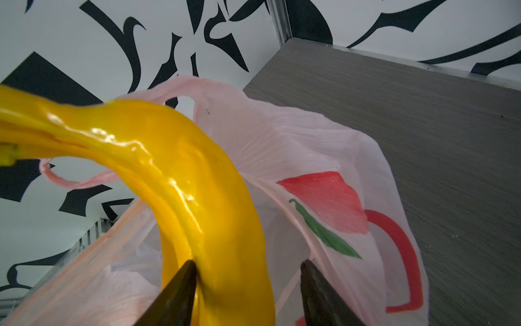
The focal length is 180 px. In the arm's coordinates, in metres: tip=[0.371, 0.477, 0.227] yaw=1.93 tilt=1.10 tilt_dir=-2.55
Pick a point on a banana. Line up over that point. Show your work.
Banana: pixel (197, 183)
Spot straight below the gripper: (246, 268)
Error right in the picture ≈ -0.002 m
Error up in the picture ≈ 0.026 m
Picture right, in the arm's axes = (cos(yaw), sin(yaw)) = (cos(1.93), sin(1.93)) = (-0.352, 0.936)
Picture up, in the arm's axes = (-sin(yaw), cos(yaw)) = (-0.936, -0.352)
Move = error right * picture right + error up * picture up = -0.002 * (-0.352, 0.936) + 0.026 * (-0.936, -0.352) = (-0.024, -0.011) m
Target = tip + move = (0.371, 0.477) + (-0.024, -0.011) = (0.347, 0.466) m
Distance to move = sqrt((-0.024)^2 + (-0.011)^2) = 0.026 m
Lined up before moving (within 0.02 m)? 0.026 >= 0.02, so no
